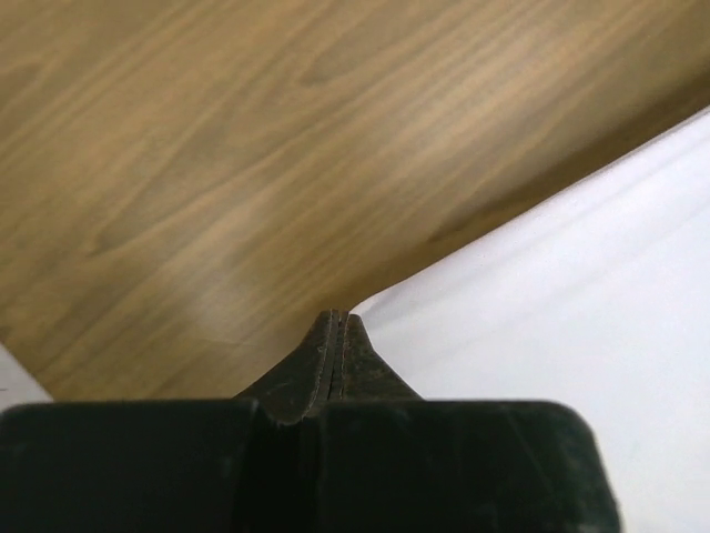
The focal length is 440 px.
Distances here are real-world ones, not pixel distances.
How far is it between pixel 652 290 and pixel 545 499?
24.4cm

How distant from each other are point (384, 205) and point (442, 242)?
34mm

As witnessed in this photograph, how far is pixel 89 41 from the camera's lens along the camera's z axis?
180mm

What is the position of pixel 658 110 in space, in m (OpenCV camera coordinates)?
(0.151, -0.082, 0.216)

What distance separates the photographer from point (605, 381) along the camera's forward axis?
23.3cm

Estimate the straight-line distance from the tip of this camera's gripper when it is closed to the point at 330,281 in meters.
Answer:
0.060

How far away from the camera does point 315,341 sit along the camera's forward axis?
112 millimetres

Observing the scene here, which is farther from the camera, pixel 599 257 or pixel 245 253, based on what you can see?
pixel 599 257

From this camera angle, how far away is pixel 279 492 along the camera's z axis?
0.173ft

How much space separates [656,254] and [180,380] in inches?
9.79

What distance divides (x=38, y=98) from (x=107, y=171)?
0.128ft

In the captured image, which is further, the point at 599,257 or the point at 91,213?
the point at 599,257

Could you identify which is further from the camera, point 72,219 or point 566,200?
point 566,200

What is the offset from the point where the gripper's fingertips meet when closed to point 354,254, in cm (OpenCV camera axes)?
(0.4, -2.5, 5.8)

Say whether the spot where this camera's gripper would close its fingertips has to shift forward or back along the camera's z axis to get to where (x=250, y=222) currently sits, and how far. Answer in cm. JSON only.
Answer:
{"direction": "forward", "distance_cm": 5.0}

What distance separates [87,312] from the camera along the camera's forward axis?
196 millimetres

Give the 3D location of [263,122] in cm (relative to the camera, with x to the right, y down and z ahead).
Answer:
(-4.2, -6.7, 19.4)

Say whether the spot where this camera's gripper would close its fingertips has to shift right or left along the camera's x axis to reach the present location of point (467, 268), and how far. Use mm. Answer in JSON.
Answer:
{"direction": "right", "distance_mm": 60}

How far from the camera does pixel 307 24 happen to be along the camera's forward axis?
0.190 m

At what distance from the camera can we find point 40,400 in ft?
0.601

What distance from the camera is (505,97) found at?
0.205 m

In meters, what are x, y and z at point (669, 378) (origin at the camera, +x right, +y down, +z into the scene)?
(0.171, 0.058, 0.236)

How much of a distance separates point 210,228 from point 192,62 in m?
0.071

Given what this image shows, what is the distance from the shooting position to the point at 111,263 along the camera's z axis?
19.4cm

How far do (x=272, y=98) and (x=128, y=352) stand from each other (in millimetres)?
134
